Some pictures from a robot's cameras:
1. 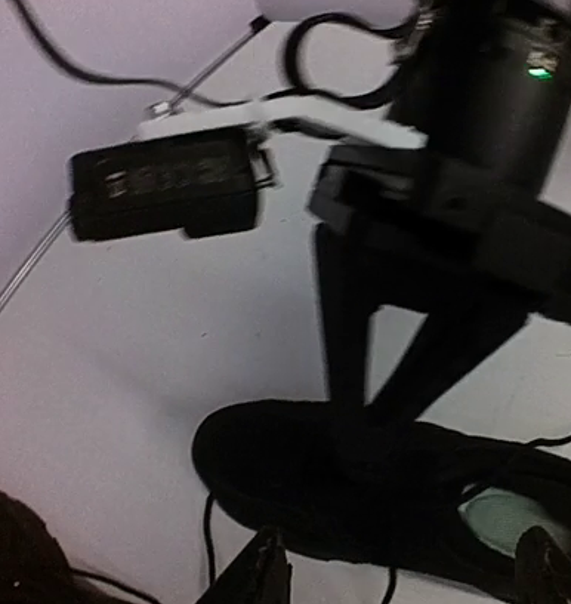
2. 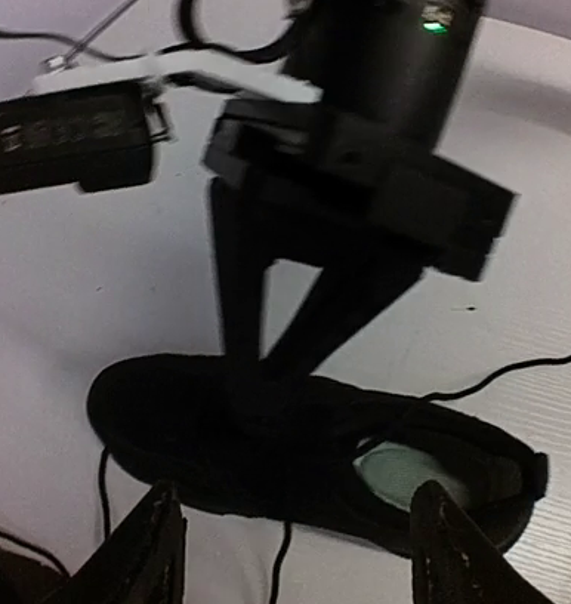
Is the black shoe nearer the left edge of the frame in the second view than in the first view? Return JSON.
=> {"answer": "yes"}
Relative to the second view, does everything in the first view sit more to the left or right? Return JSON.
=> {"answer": "right"}
